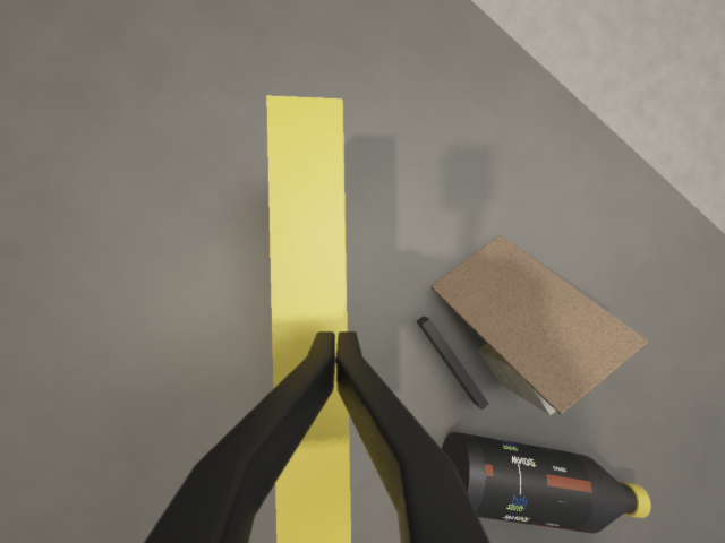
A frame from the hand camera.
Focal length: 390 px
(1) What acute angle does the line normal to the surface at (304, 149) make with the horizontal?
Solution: 90 deg
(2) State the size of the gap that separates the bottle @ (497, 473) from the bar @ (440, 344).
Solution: 2.5 cm
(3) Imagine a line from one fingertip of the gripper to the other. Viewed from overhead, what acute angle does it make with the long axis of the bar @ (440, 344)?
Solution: 55 deg
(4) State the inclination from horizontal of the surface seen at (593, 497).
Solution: 19 deg
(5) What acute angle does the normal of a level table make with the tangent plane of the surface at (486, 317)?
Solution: 45 deg
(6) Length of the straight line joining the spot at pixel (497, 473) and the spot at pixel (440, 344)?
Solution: 11.9 cm
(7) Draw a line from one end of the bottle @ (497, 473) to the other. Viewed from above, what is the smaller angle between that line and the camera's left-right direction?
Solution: 13 deg
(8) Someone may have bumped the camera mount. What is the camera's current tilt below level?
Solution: 82 deg
